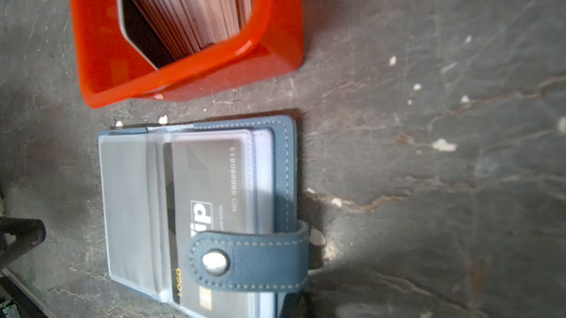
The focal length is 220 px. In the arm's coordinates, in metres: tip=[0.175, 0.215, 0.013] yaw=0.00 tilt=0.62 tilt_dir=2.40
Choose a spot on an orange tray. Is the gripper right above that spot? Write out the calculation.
Orange tray: pixel (275, 59)
Going straight down, the gripper lands at: (300, 297)
Error right in the image ≈ 0.002 m
Error up in the image ≈ 0.089 m
Image right, in the arm's axes = (cos(yaw), sin(yaw)) = (cos(0.00), sin(0.00)) = (1.000, 0.000)
Image up, in the arm's axes = (-sin(yaw), cos(yaw)) = (0.000, 1.000)
Move = error right × image right + error up × image up = 0.002 × (1.000, 0.000) + 0.089 × (0.000, 1.000) = (0.002, 0.089) m
New position = tip + move = (0.175, 0.215) + (0.002, 0.089) = (0.177, 0.304) m
Length of the move = √(0.002² + 0.089²) = 0.089 m
Lined up (within 0.02 m)? 0.089 ≥ 0.02, so no
